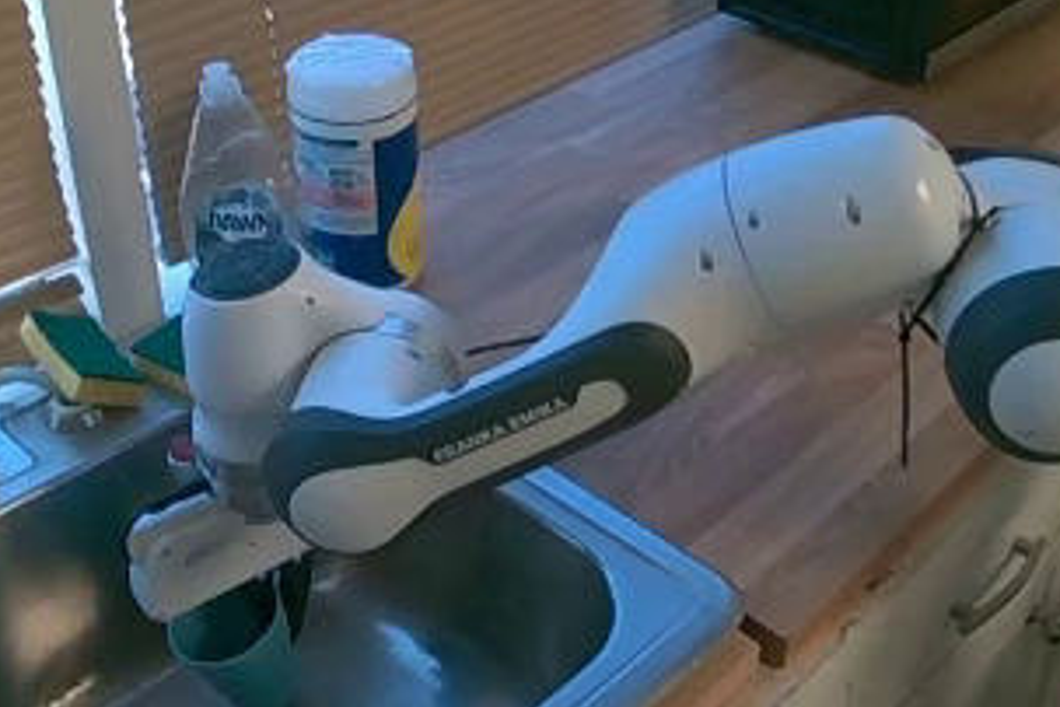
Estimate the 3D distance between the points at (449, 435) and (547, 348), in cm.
7.2
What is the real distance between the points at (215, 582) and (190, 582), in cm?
2.0
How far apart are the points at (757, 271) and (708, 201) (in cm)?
4.6
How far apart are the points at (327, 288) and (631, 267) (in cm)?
20.4
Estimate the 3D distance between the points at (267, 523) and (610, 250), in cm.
34.8
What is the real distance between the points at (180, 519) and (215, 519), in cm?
2.3
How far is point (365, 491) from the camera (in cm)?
78.7
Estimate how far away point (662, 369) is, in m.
0.751
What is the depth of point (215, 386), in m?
0.876
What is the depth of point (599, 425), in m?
0.766
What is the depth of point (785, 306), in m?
0.756
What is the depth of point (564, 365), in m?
0.752
